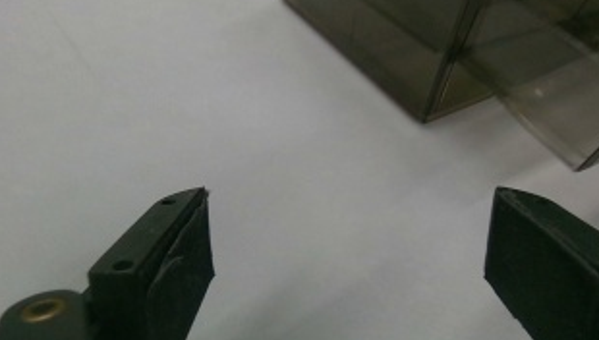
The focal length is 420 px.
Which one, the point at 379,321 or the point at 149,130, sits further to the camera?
the point at 149,130

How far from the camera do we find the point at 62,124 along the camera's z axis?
183 millimetres

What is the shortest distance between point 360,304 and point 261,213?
0.162 ft

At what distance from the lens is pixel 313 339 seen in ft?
0.419

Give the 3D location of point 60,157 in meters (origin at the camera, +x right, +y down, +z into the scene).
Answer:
(-0.096, -0.005, 0.170)

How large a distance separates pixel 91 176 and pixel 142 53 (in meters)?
0.087

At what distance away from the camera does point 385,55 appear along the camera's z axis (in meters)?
0.205

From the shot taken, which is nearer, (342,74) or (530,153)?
(530,153)

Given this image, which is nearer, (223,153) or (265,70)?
(223,153)

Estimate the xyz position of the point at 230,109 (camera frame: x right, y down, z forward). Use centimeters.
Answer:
(-3.2, -2.8, 19.8)

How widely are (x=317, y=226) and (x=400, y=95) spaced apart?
0.085m

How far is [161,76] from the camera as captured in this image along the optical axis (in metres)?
0.211

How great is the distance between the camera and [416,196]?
17.1 cm

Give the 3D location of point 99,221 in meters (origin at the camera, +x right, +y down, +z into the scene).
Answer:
(-0.072, 0.018, 0.151)

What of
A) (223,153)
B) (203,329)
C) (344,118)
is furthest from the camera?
(344,118)

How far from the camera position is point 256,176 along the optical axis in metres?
0.171

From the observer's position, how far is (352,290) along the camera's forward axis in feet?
0.460

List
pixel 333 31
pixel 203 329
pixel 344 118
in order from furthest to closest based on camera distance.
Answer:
pixel 333 31 > pixel 344 118 > pixel 203 329

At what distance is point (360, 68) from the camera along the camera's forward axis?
225mm

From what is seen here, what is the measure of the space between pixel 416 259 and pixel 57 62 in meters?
0.194

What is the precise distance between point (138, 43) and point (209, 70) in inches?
1.78

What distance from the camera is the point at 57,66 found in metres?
0.211

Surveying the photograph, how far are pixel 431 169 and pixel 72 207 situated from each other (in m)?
0.145
